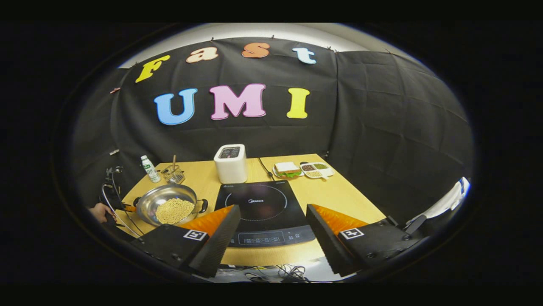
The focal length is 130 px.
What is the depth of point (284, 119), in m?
0.84
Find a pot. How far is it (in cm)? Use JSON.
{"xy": [169, 193], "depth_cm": 38.5}
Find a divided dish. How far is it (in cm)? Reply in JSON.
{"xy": [317, 170], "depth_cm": 64.5}
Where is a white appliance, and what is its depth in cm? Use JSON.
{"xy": [231, 163], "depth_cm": 48.3}
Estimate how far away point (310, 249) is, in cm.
24.1
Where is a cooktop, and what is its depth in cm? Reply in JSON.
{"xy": [259, 204], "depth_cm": 38.6}
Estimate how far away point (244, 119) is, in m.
0.78
